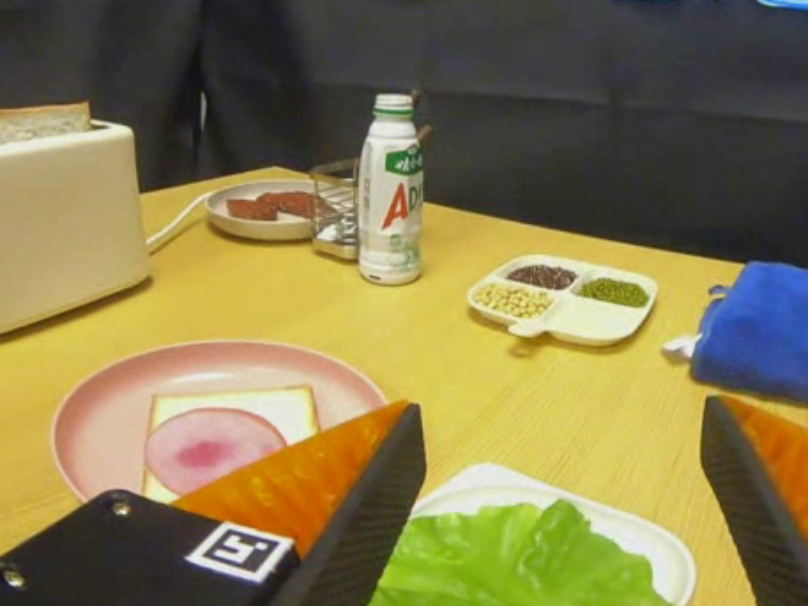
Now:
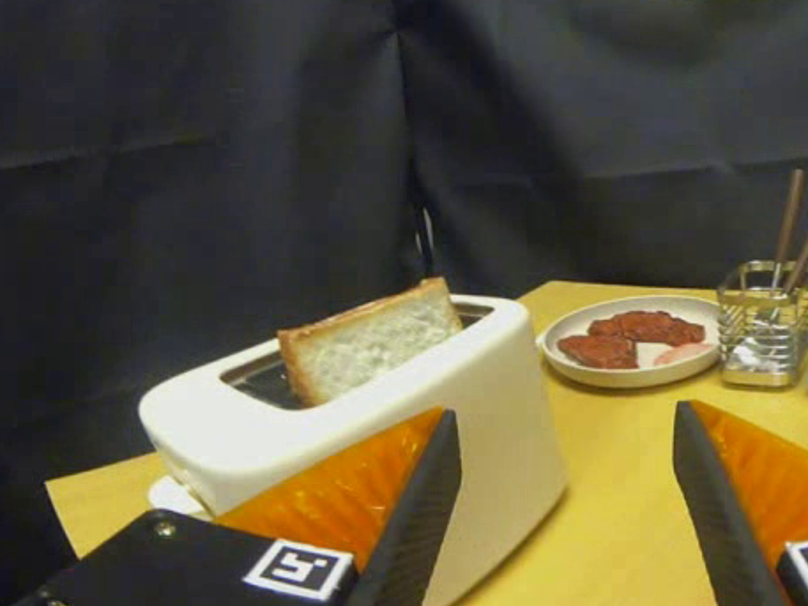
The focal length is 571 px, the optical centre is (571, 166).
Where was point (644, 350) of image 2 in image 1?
[282, 218]
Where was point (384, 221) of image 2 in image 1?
[162, 96]
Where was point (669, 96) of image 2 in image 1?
[385, 25]
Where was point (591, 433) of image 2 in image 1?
[199, 258]
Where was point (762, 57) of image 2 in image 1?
[464, 3]
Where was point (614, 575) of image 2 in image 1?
[140, 335]
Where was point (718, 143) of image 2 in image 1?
[411, 71]
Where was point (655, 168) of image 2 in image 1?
[361, 84]
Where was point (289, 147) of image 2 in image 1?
[102, 28]
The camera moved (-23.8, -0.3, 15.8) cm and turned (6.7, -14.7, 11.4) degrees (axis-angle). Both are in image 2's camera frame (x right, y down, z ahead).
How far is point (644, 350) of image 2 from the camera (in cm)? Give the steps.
Same point in image 1: (282, 218)
Lens distortion: too large to triangulate
Depth: about 54.4 cm
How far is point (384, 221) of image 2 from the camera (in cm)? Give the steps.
Same point in image 1: (162, 96)
Lens distortion: too large to triangulate
Depth: about 93.6 cm
